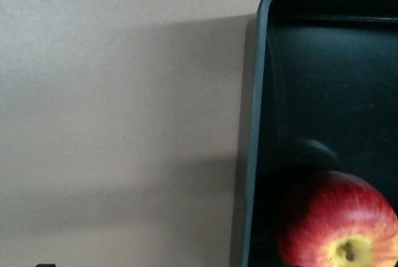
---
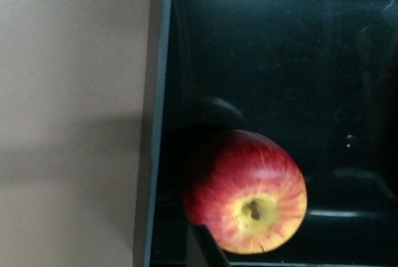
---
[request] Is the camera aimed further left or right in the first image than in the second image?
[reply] left
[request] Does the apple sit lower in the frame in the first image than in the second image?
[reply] yes
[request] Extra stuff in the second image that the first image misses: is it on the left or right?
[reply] right
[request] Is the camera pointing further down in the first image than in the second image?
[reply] no
